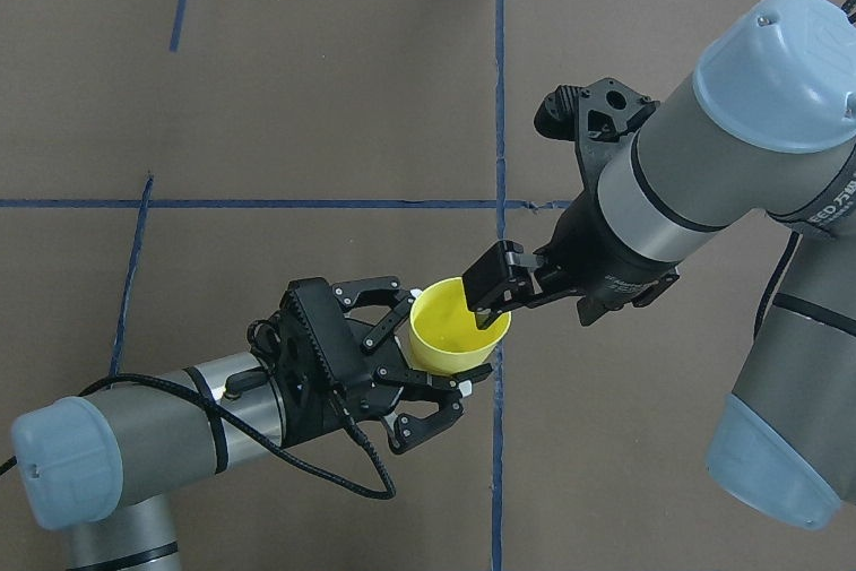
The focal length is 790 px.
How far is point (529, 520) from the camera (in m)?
0.776
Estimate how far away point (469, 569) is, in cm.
76.1
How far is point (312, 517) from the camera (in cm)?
77.4
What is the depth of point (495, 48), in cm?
97.7
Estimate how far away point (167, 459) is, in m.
0.488
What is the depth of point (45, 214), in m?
0.892
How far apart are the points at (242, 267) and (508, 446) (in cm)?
35.0
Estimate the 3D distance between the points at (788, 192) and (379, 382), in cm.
33.7
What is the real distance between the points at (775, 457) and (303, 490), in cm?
52.6
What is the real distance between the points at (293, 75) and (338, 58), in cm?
5.9
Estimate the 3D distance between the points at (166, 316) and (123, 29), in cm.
38.8
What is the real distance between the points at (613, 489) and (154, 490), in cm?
44.0
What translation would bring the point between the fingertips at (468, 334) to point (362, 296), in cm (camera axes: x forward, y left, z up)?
-3.7, 8.2, 3.1
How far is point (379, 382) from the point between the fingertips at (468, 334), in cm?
9.9
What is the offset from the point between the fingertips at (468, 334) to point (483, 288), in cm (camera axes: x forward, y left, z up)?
-13.3, -1.8, 3.6
